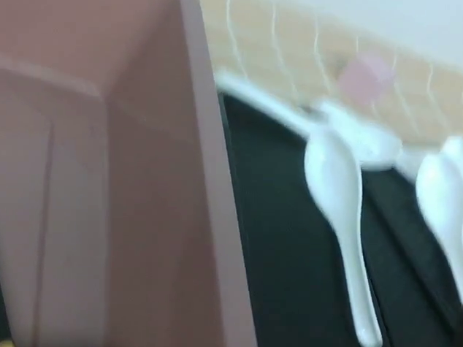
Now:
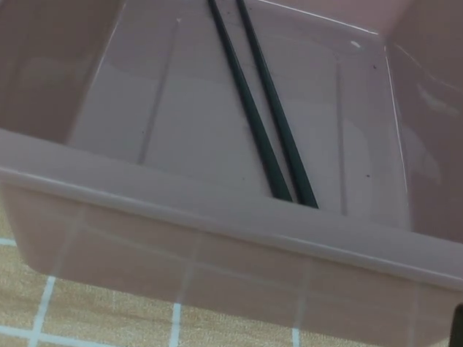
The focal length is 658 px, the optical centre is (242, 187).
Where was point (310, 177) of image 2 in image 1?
[4, 266]
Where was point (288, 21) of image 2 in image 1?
[3, 78]
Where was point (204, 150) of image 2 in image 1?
out of view
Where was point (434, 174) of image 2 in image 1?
[129, 258]
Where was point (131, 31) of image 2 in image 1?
out of view
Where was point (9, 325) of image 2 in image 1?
out of view
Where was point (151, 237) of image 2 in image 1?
out of view
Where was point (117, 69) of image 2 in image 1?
out of view
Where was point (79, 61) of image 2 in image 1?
out of view
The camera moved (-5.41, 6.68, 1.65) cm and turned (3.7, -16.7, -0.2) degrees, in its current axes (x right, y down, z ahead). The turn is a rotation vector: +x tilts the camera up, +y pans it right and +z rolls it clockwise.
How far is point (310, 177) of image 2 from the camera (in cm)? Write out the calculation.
In image 1: (4, 266)
Lens distortion: small
With the camera's turn undone = (4, 266) rotated by (-3.7, 16.7, 0.2) degrees = (204, 303)
Shift in y = 303 - 177 = 126 px
Pixels from centre = 303 - 187 = 116 px
Depth = (focal length × move down - pixels from centre × move ahead) / shift = (658 × 6.68 - 116 × 1.65) / 126 = (4395.44 - 191.4) / 126 = 4204.04 / 126 = 33.4 cm
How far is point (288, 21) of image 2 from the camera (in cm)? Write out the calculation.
In image 1: (3, 78)
Lens distortion: small
With the camera's turn undone = (3, 78) rotated by (-3.7, 16.7, 0.2) degrees = (206, 126)
Shift in y = 126 - 21 = 105 px
Pixels from centre = 126 - 187 = -61 px
Depth = (focal length × move down - pixels from centre × move ahead) / shift = (658 × 6.68 - (-61) × 1.65) / 105 = (4395.44 - (-100.65)) / 105 = 4496.09 / 105 = 42.8 cm
